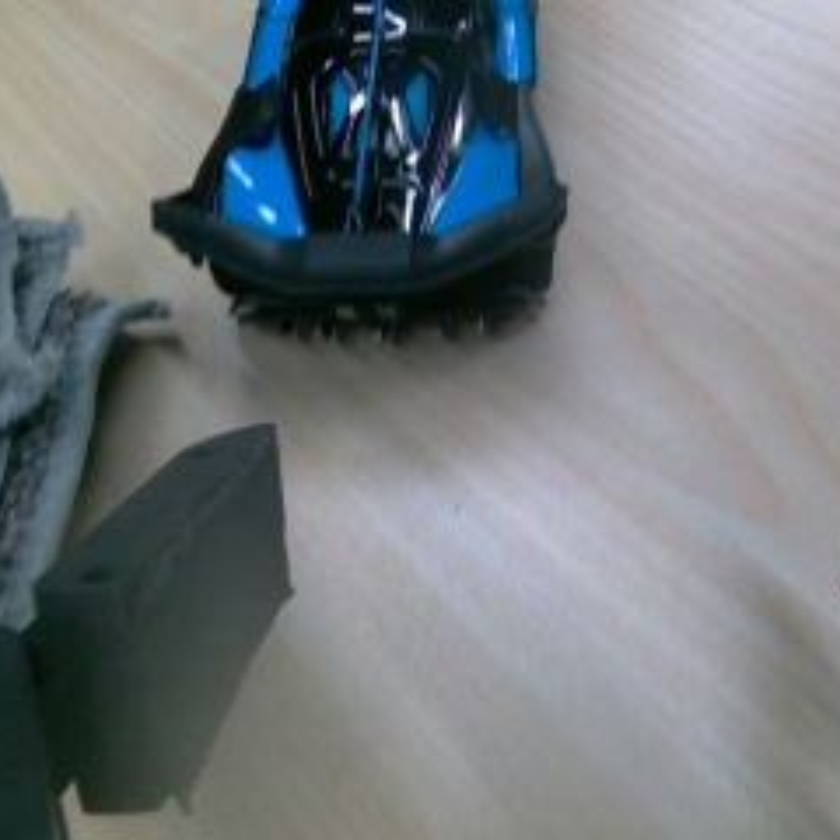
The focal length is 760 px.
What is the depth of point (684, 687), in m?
0.12
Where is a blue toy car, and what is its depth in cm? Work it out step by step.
Pixel: (365, 215)
Edges: (201, 168), (551, 168)
Apparent size = 551 - 201 = 350 px
True size ≈ 6.1 cm
Distance from the camera = focal length × true size / apparent size = 760 × 6.1 / 350 = 13.2 cm
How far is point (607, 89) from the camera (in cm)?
18.9
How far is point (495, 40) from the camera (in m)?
0.15
